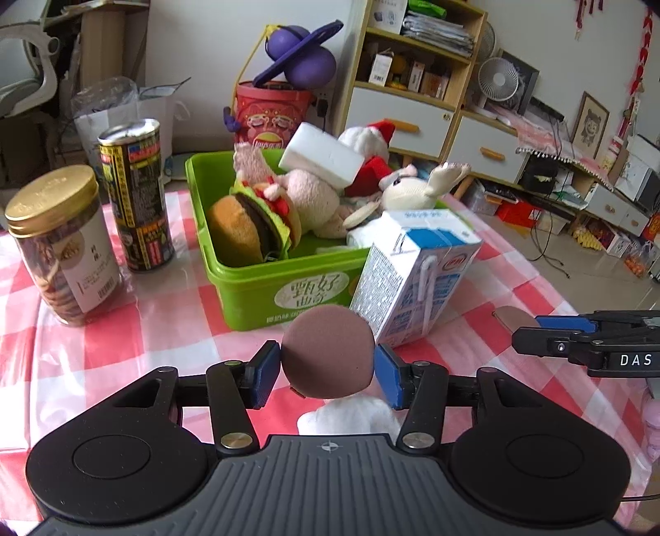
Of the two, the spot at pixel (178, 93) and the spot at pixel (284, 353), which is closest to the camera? the spot at pixel (284, 353)
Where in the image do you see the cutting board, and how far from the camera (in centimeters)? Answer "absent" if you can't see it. absent
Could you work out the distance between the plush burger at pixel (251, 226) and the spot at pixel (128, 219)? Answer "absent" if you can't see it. around 10.7 centimeters
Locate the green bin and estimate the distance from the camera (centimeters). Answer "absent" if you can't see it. (264, 284), 18.6 centimeters
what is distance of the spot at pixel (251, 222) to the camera around 21.8 centimeters
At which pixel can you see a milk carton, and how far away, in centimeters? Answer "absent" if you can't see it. (416, 280), 18.2 centimeters
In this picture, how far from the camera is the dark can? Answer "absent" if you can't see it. around 19.9 centimeters
